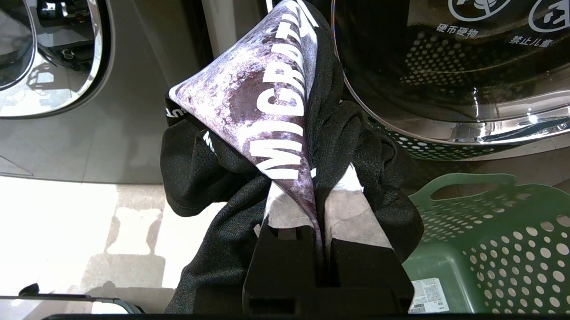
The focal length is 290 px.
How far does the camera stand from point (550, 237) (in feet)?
1.556

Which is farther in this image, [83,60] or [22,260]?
[22,260]

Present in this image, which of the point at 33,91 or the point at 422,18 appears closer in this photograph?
the point at 422,18

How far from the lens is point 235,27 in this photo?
315mm

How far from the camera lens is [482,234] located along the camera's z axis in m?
0.596

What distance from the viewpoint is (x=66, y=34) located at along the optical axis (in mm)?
341

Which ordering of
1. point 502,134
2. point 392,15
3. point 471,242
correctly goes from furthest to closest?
point 471,242, point 502,134, point 392,15

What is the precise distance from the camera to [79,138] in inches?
21.63

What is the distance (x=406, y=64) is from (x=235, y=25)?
196mm

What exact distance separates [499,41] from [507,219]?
0.371 m

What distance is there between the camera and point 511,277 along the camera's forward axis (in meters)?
0.553

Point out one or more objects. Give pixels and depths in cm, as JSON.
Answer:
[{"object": "green laundry basket", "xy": [490, 231], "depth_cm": 57.9}]

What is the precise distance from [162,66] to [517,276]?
707 millimetres

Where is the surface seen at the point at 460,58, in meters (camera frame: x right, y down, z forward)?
(0.194, -0.114, 0.324)

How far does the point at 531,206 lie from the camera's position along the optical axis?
478mm

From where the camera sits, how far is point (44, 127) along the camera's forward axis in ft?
1.683

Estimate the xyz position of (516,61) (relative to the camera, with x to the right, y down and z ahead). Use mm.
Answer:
(256, -110, 323)

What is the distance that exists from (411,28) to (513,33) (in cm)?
10.3
